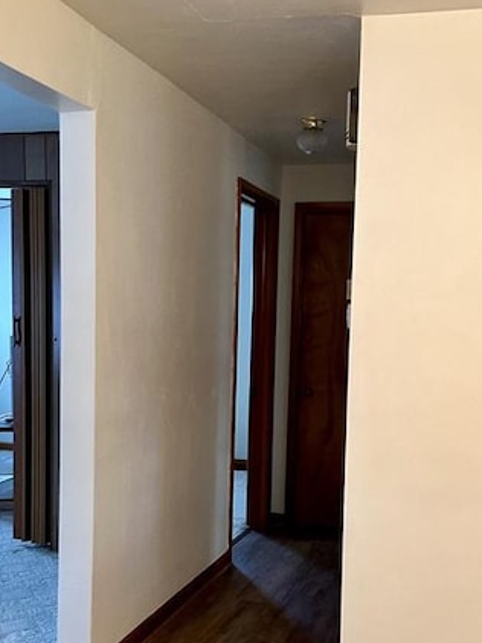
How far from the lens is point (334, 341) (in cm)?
581

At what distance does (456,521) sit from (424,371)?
490 millimetres

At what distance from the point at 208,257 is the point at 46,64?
174cm

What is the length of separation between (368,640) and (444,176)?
151cm

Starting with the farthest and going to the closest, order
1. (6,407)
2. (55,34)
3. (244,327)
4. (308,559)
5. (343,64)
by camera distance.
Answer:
1. (6,407)
2. (244,327)
3. (308,559)
4. (343,64)
5. (55,34)

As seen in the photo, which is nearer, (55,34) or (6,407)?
(55,34)

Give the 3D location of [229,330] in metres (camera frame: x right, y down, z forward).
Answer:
(-0.06, 0.05, 4.94)

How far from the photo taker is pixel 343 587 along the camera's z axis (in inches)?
120

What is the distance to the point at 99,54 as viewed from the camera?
10.7 ft

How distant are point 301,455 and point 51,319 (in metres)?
1.75

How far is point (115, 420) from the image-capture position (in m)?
3.47

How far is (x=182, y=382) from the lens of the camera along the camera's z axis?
4.22 metres

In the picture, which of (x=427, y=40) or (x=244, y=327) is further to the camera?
(x=244, y=327)

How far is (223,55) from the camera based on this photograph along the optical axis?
3.47 meters

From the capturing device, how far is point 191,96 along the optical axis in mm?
4167

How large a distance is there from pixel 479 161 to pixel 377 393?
0.78 m

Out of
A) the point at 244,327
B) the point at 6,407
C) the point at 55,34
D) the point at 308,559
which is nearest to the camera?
the point at 55,34

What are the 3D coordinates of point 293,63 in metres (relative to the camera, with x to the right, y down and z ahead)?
(0.19, -0.92, 3.53)

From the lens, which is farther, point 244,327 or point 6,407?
point 6,407

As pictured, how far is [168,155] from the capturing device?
396cm

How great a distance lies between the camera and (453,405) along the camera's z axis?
9.75 feet

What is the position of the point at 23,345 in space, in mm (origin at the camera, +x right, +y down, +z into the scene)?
(-1238, 144, 5373)

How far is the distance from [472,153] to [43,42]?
4.35ft
